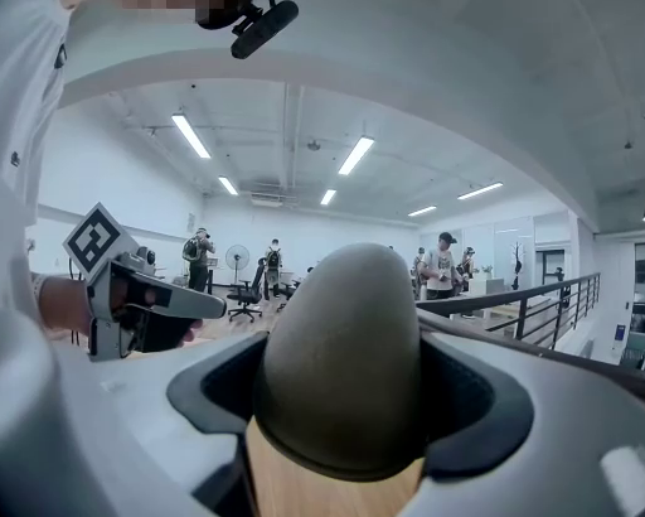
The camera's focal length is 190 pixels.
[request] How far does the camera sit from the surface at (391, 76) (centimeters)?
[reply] About 71.8cm.
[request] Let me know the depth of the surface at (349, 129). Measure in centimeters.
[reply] About 275.0cm.
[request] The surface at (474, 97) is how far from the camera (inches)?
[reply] About 31.8in.
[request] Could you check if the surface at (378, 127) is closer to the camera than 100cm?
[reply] Nope.
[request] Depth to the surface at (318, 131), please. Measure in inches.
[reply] About 114.0in.
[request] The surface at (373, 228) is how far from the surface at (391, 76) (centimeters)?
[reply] About 497.8cm.
